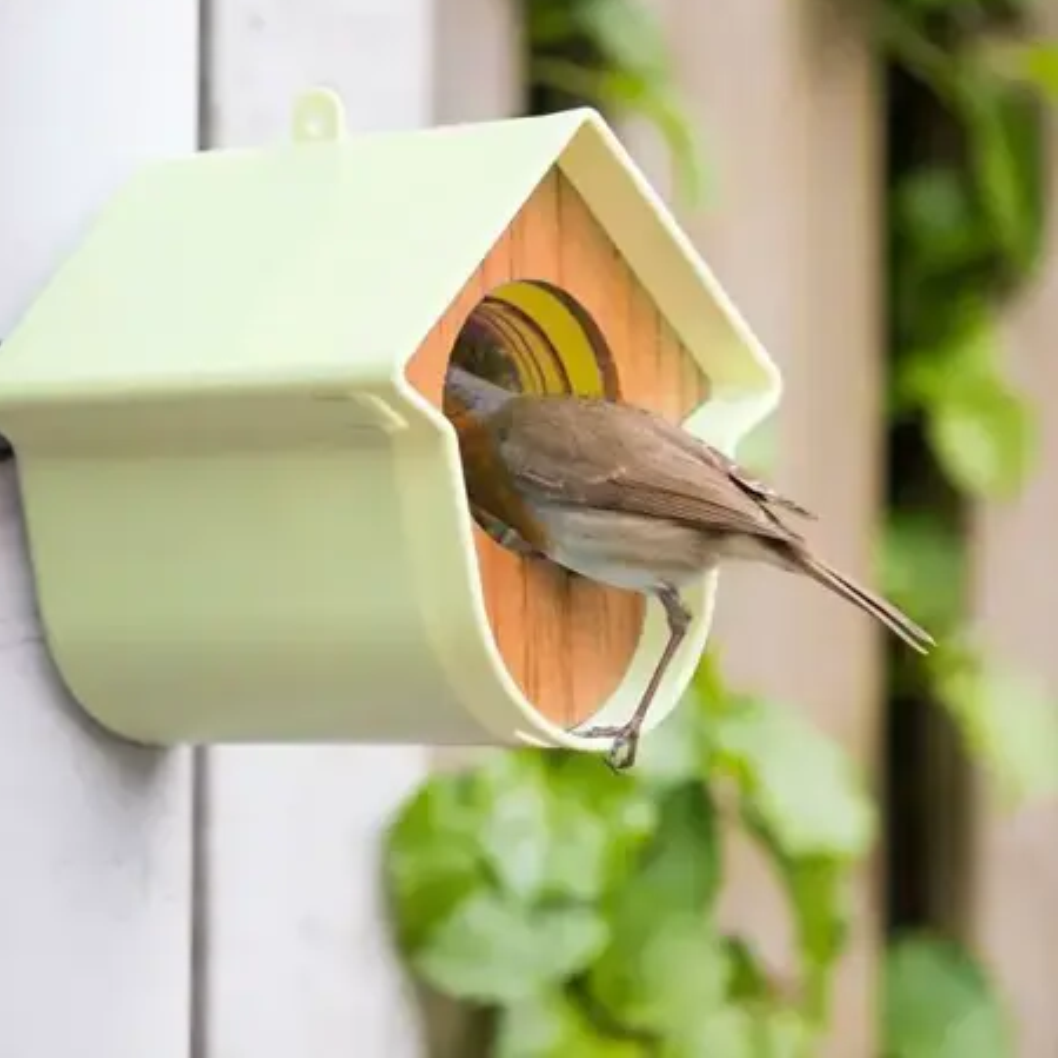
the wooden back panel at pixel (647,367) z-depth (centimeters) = 106.0
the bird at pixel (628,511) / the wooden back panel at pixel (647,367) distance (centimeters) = 6.2
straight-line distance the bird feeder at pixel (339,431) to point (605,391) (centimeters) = 14.9
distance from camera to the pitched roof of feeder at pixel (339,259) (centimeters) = 94.6
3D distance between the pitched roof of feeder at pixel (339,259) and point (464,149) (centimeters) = 4.4
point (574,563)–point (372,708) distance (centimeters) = 6.8
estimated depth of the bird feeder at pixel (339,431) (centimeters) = 92.2
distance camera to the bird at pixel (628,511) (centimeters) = 101.0
